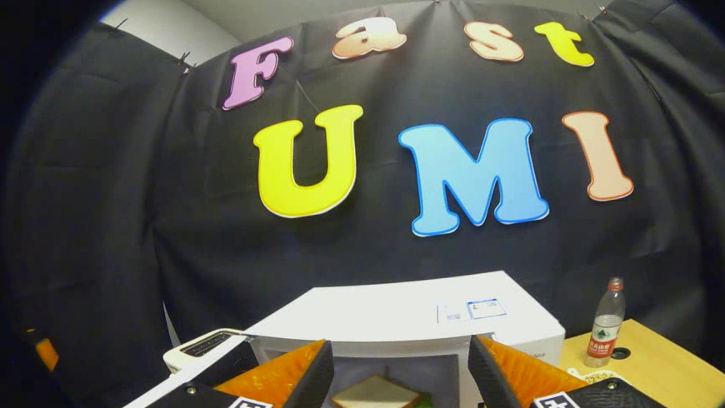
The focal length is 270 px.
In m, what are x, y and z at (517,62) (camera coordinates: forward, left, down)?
(0.608, -0.444, -0.515)

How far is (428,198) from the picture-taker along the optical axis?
0.612 m

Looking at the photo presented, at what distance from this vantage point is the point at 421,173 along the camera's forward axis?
24.56 inches

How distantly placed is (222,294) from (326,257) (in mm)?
389

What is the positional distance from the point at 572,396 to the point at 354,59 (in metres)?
0.897

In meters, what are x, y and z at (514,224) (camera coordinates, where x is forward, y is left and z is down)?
(0.556, -0.359, 0.049)

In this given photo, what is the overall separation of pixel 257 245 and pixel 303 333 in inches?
17.92

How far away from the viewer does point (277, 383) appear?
89 mm

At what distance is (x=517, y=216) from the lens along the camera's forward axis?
0.557 meters

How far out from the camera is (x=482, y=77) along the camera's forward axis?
624mm

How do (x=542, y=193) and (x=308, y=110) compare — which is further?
(x=308, y=110)

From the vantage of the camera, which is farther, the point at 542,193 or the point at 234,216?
the point at 234,216

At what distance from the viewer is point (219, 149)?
76.5cm

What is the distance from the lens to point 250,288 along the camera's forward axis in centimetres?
68.8

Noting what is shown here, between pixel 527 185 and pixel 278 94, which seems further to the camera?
pixel 278 94

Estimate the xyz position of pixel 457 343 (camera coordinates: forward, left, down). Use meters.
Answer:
(0.235, -0.099, 0.169)

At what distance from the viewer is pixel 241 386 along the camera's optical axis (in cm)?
8.2

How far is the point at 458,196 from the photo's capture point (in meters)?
0.597

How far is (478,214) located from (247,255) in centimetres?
62.7

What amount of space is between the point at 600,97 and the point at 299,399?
1.004 metres

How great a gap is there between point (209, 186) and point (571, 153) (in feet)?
3.471
